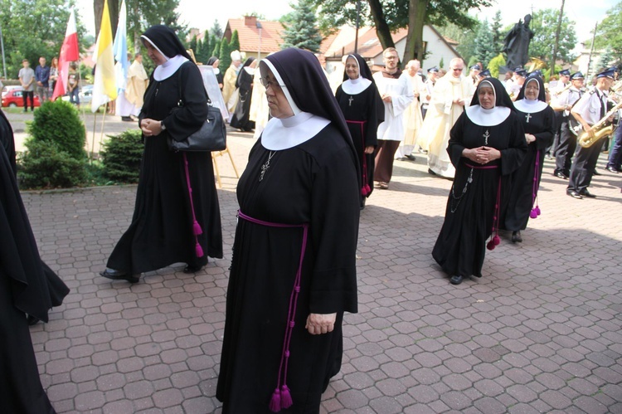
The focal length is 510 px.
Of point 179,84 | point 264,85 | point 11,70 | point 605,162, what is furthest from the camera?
point 11,70

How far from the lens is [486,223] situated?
17.5ft

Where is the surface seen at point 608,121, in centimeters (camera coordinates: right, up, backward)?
(564, 162, -968)

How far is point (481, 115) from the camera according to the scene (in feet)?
17.1

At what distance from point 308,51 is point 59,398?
2.51 metres

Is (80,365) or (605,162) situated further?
(605,162)

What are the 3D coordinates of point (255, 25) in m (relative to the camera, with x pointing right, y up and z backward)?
(-7.07, 23.27, -65.44)

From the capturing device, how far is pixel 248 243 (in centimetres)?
263

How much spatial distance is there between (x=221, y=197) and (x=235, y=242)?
532cm

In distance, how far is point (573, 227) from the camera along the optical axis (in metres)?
7.57

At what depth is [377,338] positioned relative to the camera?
159 inches

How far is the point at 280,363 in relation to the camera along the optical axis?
264 cm

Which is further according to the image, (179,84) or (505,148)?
(505,148)

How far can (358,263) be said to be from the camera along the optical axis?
18.4 ft

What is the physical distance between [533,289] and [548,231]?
2424 mm

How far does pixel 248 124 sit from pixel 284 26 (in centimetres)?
2747

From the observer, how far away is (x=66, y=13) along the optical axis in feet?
168

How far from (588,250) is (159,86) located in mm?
5614

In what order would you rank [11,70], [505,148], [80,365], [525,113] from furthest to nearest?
[11,70] > [525,113] > [505,148] > [80,365]

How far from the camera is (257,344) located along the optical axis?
8.77 feet

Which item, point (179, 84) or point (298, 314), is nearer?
point (298, 314)

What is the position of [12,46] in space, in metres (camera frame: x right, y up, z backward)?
(-26.33, 14.09, -44.97)

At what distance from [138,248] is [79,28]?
2192 inches
